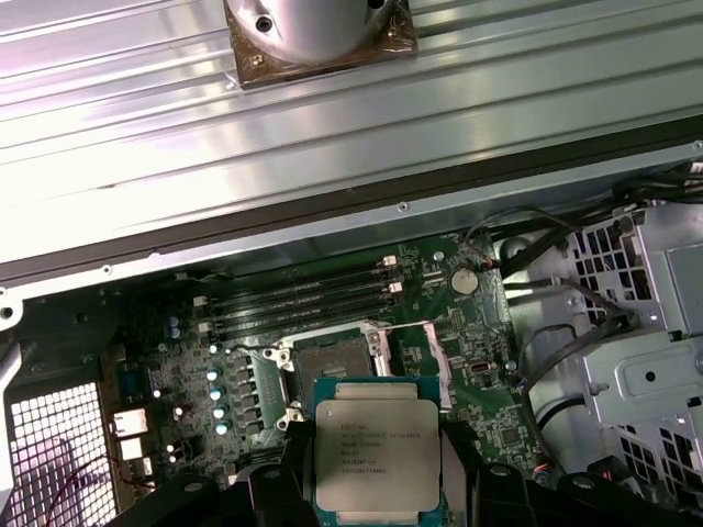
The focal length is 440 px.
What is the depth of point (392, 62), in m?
0.371
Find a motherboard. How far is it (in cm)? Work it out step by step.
Position in the image: (227, 350)
Opposite edges: (132, 405), (513, 350)
Apparent size = sqrt((513 - 132)^2 + (405 - 350)^2) = 385 px
True size ≈ 29.2 cm
Distance = focal length * true size / apparent size = 440 * 29.2 / 385 = 33.4 cm
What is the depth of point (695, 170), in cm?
25.3
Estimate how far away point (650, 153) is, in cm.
19.6
